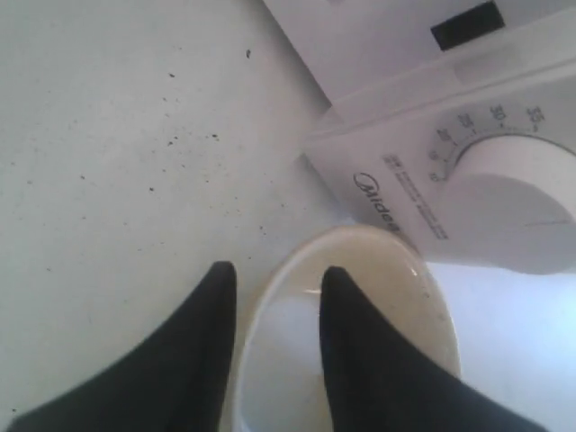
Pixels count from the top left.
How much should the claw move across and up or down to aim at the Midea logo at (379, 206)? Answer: 4.2 centimetres to the right; 0.1 centimetres up
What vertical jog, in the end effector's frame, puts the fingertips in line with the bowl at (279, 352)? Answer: 6.4 centimetres down
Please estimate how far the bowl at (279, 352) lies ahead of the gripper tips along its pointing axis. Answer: 6.2 centimetres
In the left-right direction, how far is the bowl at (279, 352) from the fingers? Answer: 0.2 centimetres to the left
